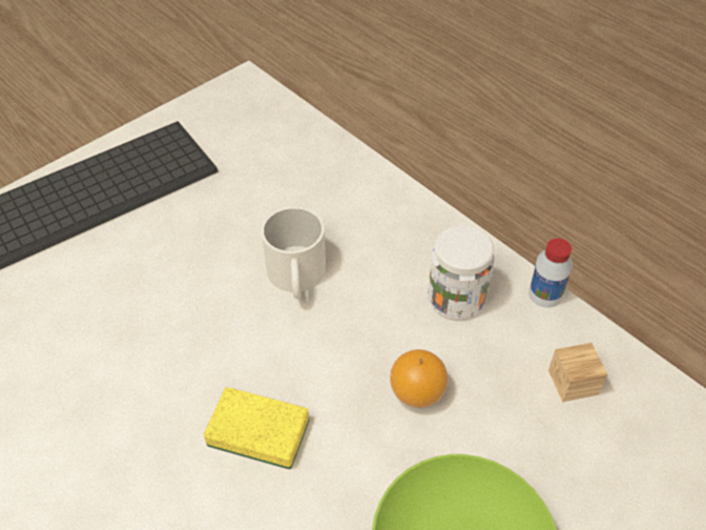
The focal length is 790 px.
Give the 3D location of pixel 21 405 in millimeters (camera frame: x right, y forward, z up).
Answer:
(-390, 925, -165)

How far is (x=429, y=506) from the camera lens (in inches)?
32.94

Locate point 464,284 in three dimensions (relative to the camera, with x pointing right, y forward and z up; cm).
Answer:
(13.3, 94.1, -2.3)

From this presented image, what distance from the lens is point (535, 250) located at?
225.5 centimetres

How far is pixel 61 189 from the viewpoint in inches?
44.57

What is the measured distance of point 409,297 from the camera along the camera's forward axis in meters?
1.026

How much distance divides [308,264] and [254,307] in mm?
92

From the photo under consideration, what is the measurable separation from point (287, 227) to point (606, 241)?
1476 mm

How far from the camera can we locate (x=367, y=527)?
32.69 inches

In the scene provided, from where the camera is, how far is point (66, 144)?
2557mm

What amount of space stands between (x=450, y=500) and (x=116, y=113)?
216.7 centimetres

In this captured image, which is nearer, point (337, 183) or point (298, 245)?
point (298, 245)

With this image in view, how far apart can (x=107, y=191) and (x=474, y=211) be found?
1.418 meters

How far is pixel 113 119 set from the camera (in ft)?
8.651

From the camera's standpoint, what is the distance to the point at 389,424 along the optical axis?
2.978 ft
